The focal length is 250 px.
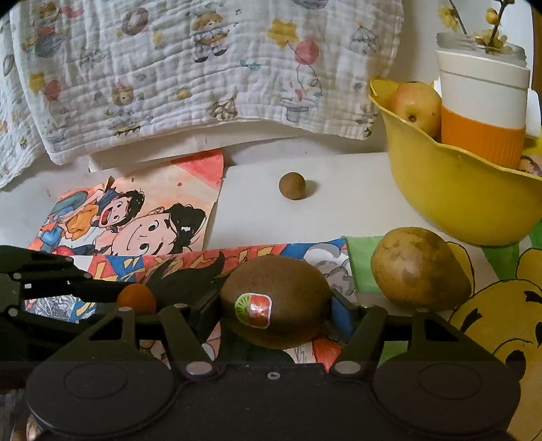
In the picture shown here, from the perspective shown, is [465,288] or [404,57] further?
[404,57]

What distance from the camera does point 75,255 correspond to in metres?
0.25

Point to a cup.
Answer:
(481, 102)

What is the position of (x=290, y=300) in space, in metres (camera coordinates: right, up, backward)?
(0.008, -0.032, -0.118)

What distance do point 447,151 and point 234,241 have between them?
18.7cm

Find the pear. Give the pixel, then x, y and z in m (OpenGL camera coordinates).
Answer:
(418, 270), at (0.081, -0.020, -0.125)

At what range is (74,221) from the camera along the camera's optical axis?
31.0cm

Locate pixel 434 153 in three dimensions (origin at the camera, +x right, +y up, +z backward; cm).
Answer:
(10.1, 5.0, -13.1)

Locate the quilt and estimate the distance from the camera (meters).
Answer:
(190,68), 0.217 meters

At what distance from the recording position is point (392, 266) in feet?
0.45

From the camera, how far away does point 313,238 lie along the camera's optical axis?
0.22m

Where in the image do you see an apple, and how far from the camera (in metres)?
(417, 109), 0.174 metres

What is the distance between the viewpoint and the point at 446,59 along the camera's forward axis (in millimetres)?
116

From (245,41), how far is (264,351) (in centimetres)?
26.9

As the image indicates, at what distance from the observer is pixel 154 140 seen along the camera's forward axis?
283 millimetres

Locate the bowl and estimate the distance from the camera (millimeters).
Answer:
(467,204), 135 millimeters

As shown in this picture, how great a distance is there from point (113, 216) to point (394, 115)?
0.34 m

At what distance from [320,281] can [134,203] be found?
290 mm

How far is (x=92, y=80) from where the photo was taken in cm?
20.2

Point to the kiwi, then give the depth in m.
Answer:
(275, 302), 0.118 m

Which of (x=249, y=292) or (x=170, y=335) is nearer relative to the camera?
(x=170, y=335)

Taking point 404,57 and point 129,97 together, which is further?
point 129,97

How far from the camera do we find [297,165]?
300 mm
